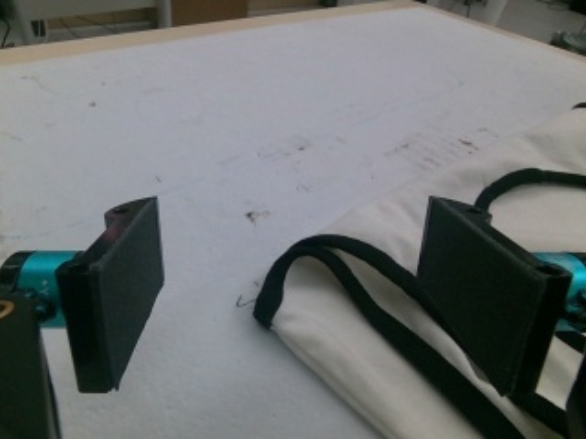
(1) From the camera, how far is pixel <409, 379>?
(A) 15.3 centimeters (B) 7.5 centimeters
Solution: A
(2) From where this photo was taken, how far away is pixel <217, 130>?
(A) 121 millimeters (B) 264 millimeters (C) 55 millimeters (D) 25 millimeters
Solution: B
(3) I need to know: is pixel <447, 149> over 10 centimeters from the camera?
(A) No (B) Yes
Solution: B
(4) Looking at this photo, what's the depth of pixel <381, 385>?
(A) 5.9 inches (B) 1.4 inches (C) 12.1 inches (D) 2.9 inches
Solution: A
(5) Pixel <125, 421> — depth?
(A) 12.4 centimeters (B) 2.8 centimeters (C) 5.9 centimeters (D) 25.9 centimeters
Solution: A
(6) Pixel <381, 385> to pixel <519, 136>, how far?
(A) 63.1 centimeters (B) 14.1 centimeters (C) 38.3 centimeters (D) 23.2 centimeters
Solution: D
